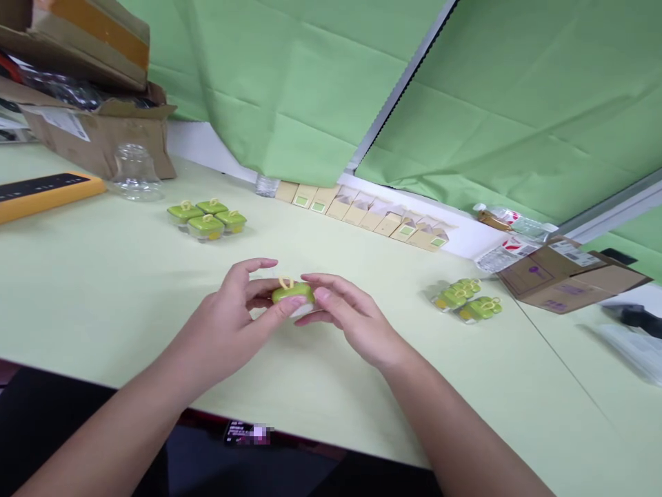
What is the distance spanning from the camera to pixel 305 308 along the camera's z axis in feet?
0.772

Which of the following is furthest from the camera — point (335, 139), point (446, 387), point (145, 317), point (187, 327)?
point (335, 139)

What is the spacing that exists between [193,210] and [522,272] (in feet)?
2.714

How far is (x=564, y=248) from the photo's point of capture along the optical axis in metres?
0.572

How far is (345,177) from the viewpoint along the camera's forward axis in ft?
1.938

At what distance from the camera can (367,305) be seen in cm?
23.4

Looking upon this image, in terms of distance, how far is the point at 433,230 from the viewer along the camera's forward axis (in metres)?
0.643

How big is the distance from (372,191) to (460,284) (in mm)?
375

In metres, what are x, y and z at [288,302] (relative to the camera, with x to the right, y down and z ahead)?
(-0.041, 0.069, 0.209)

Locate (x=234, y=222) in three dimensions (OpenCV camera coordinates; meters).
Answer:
(-0.175, -0.063, 0.396)

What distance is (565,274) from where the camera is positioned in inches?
20.30

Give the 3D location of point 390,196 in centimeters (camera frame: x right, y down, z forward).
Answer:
(16.5, -18.9, 59.5)

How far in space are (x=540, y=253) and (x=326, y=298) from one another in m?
0.705

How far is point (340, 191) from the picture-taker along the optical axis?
60.9 centimetres

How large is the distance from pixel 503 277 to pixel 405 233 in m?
0.349

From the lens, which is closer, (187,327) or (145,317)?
(187,327)

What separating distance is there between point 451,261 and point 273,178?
604mm

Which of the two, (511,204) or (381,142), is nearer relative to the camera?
(381,142)

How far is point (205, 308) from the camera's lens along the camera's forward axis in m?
0.189

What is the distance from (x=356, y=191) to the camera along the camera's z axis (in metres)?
0.606

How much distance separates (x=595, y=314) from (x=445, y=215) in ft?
2.147

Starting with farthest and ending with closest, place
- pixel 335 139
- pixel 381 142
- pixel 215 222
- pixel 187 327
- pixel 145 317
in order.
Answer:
pixel 381 142 → pixel 335 139 → pixel 215 222 → pixel 145 317 → pixel 187 327

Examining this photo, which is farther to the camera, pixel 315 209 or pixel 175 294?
pixel 315 209
